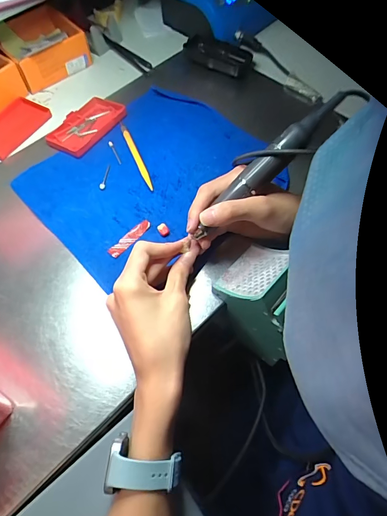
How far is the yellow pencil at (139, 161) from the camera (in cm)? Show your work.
Opposite edges: (121, 123), (153, 191)
Physical span across the line of sight ≈ 10.1 cm
Span in pixels = √((153 - 121)² + (191 - 123)²) = 75 px
Focal length ≈ 350 px
Depth = focal length · physical span / span in pixels = 350 · 10.1 / 75 = 47.1 cm
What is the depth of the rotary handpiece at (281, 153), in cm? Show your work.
Opposite edges: (211, 204), (368, 94)
Physical span across the line of sight ≈ 18.3 cm
Span in pixels = √((368 - 211)² + (204 - 94)²) = 192 px
Depth = focal length · physical span / span in pixels = 350 · 18.3 / 192 = 33.4 cm
